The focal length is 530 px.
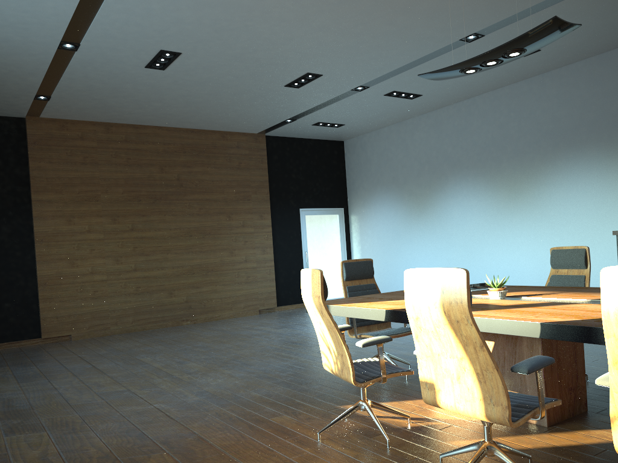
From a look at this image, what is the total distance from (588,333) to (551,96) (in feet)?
21.9

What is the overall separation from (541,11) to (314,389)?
479cm

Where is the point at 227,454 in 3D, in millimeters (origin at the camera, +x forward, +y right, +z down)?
(3355, -513, 1244)

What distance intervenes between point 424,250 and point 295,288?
9.44ft

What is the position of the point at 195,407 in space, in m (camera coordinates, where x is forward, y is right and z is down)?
(4.44, -0.94, 1.26)

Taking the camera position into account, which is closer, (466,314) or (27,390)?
(466,314)

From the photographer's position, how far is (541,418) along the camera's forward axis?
2.46m

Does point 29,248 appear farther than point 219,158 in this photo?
No

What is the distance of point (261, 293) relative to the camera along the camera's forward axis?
431 inches

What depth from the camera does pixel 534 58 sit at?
749 centimetres

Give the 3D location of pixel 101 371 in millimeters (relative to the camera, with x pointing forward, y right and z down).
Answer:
(6227, -2415, 1340)

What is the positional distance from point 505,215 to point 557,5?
3.77 meters

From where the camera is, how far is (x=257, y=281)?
35.8 ft

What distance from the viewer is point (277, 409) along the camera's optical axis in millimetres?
4235

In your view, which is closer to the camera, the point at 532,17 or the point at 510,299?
the point at 510,299

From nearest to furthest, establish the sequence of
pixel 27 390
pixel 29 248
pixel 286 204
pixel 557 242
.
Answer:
pixel 27 390, pixel 557 242, pixel 29 248, pixel 286 204

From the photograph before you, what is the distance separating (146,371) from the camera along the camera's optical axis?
606 cm

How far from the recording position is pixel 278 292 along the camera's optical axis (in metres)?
11.3

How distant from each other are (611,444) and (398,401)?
1.54 m

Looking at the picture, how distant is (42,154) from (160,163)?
1.97m

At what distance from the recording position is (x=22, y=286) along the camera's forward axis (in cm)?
864

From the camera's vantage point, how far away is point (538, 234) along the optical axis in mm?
8433

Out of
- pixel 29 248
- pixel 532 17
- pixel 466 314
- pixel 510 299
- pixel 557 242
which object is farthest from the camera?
pixel 29 248
